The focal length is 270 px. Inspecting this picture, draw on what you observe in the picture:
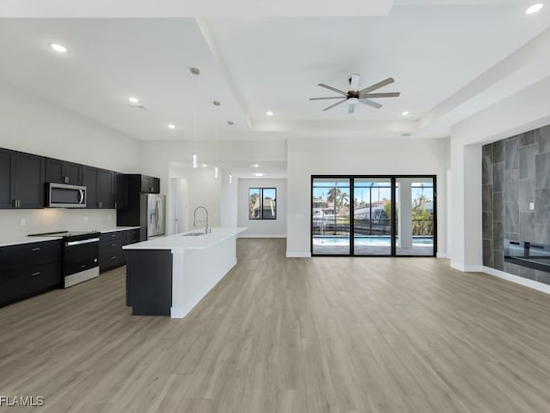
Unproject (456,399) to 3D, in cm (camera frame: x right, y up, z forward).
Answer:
(128, -136, 186)

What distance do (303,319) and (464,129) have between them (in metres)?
5.20

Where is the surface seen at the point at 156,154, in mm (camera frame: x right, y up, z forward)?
(-3202, 1412, 7545)

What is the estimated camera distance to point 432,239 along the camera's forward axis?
7219 mm

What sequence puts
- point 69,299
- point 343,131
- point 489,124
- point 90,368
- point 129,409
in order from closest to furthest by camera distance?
point 129,409 < point 90,368 < point 69,299 < point 489,124 < point 343,131

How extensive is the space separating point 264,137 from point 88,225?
4.44 m

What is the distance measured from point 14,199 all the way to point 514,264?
27.0 ft

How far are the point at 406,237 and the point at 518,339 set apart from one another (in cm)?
495

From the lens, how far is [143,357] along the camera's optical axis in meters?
2.48

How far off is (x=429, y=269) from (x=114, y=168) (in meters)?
7.57

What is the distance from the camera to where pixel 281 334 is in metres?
2.89

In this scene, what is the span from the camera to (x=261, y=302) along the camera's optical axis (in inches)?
153

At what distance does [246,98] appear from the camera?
514 centimetres

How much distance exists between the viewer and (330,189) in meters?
7.49

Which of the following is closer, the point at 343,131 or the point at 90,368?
the point at 90,368

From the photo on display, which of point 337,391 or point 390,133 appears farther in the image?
point 390,133

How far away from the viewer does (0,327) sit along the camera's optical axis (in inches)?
124

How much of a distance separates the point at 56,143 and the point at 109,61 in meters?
2.62

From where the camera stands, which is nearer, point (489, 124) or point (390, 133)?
point (489, 124)

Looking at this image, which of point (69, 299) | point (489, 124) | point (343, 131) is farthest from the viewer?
point (343, 131)

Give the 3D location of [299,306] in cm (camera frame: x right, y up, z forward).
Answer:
(34, -136, 371)

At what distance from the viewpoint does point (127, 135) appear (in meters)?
7.03

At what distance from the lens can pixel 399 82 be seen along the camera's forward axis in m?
4.44
